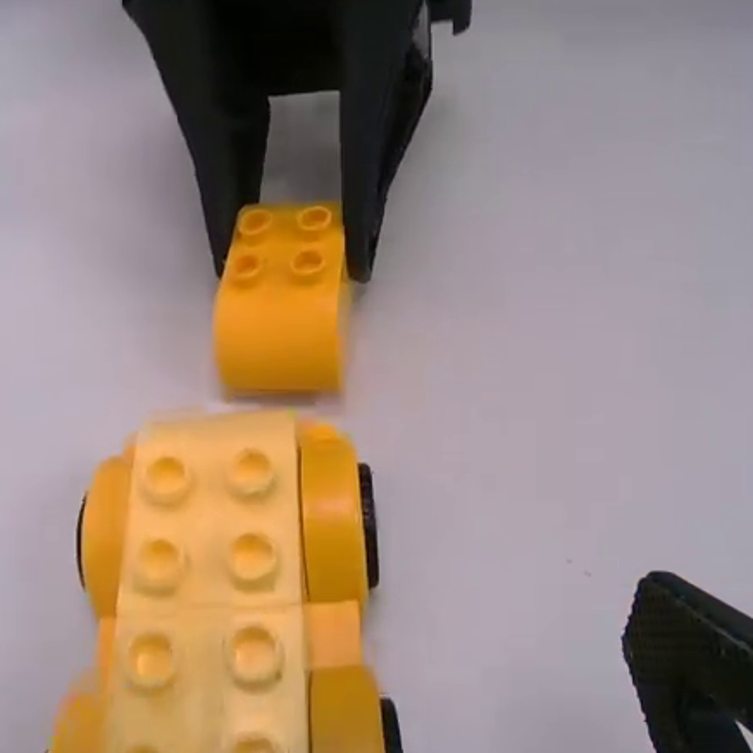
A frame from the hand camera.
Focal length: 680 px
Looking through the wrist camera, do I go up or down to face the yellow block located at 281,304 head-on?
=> up
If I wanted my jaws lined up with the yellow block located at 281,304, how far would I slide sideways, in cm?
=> 0.6 cm to the left
